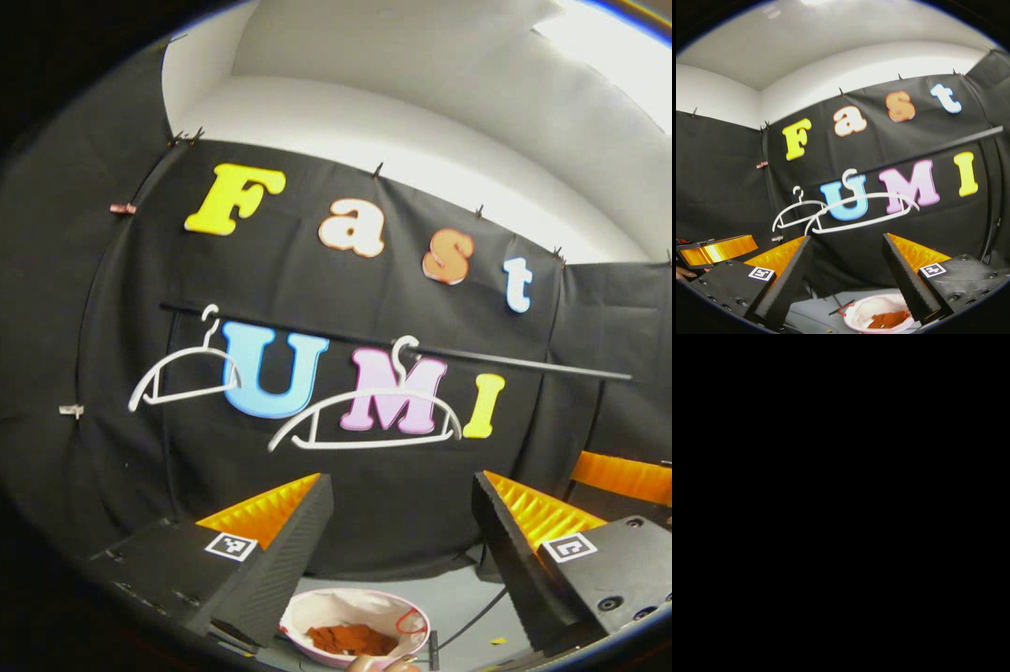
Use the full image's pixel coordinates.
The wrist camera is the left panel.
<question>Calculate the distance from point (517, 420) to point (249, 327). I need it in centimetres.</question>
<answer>approx. 110.5 centimetres</answer>
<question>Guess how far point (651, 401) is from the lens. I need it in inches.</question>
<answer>approx. 22.3 inches</answer>
